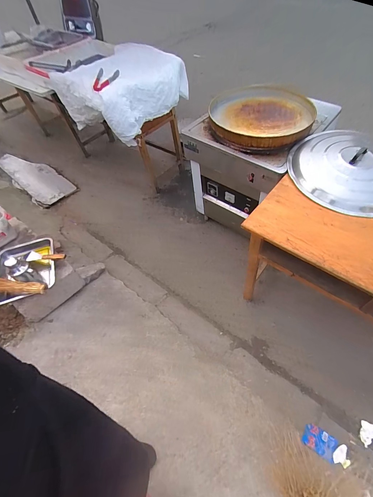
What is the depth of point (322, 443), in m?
1.034
